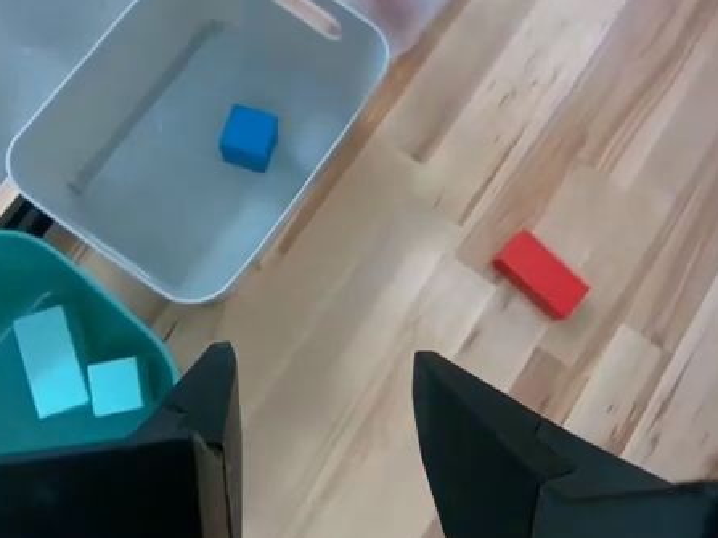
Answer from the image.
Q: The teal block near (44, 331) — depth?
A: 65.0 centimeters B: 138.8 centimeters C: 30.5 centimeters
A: C
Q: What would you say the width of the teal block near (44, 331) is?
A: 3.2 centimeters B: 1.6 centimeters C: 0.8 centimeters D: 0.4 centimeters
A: A
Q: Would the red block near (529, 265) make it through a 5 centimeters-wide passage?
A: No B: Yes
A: B
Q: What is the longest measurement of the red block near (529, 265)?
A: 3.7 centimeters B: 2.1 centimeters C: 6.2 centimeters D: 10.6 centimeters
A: C
